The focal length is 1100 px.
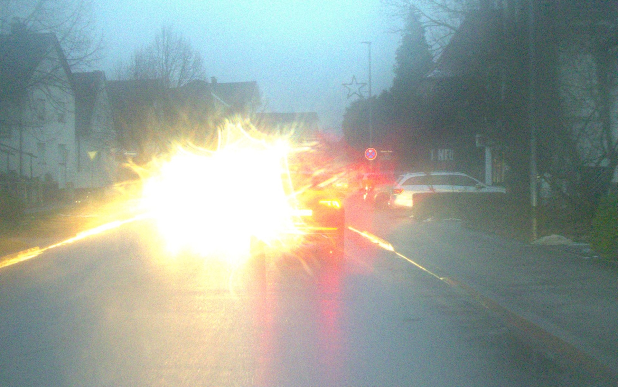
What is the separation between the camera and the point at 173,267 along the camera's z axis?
59.0 feet

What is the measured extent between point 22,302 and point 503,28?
13348mm

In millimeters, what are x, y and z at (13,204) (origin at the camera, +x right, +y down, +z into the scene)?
(-8527, 422, 32009)

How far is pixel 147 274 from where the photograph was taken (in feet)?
57.0

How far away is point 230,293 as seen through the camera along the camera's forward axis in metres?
14.7

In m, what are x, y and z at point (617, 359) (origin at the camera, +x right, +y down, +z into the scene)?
(2.38, 1.29, 8.46)

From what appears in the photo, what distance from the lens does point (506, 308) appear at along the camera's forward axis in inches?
480

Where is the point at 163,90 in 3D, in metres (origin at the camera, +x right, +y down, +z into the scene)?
(-8.91, -6.10, 68.46)

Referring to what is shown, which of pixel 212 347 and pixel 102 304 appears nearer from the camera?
pixel 212 347

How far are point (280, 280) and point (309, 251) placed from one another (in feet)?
2.46

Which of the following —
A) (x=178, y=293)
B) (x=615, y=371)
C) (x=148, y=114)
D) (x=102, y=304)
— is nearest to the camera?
(x=615, y=371)

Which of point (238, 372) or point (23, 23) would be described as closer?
point (238, 372)

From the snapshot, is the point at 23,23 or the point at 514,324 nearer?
the point at 514,324

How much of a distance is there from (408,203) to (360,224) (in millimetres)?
18313

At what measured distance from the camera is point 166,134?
214 ft

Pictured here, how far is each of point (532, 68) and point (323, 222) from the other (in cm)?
635

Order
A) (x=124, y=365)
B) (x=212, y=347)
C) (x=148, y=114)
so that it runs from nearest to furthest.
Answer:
(x=124, y=365), (x=212, y=347), (x=148, y=114)

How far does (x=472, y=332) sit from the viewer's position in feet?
35.5

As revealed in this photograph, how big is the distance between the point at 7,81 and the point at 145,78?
125 feet

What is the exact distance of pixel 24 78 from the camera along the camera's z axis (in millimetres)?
31746

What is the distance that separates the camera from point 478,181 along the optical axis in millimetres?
36355

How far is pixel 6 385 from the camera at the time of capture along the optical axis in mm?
8098

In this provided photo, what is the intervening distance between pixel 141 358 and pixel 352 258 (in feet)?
35.7
